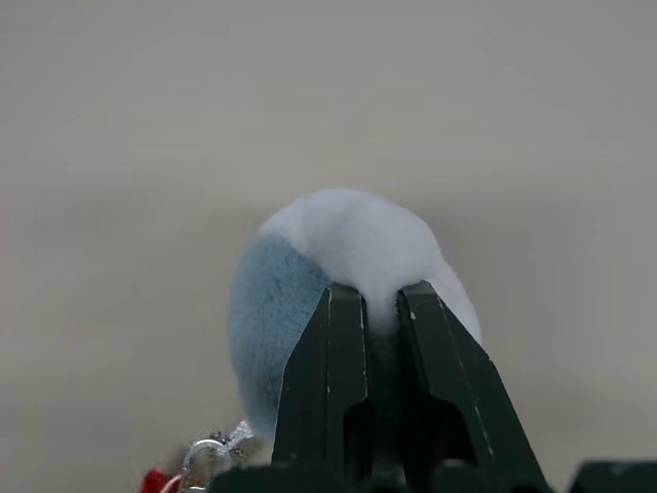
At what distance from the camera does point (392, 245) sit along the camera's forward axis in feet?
0.287

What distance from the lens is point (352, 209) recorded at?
3.81 inches

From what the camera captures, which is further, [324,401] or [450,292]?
[450,292]

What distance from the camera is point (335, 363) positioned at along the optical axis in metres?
0.064

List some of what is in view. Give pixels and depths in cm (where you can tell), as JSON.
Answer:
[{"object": "pale grey-blue wad", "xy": [309, 267], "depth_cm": 9.8}, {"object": "small metal ring", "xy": [210, 452]}]

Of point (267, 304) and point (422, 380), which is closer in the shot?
point (422, 380)

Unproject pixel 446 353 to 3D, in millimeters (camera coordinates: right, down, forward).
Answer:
(20, 18, 66)

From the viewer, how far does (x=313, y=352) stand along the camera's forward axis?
0.067m

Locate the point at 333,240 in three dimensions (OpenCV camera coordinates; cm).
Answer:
(0.2, -0.1, 9.4)

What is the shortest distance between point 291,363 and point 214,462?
96 mm

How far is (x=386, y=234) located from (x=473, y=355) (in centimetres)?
3.2

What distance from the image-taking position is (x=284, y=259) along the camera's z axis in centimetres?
10.2

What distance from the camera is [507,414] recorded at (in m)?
0.060

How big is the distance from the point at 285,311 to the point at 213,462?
0.261ft

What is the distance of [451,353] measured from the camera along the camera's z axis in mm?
66

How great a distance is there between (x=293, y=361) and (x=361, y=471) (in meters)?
0.020

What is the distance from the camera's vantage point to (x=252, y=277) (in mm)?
106
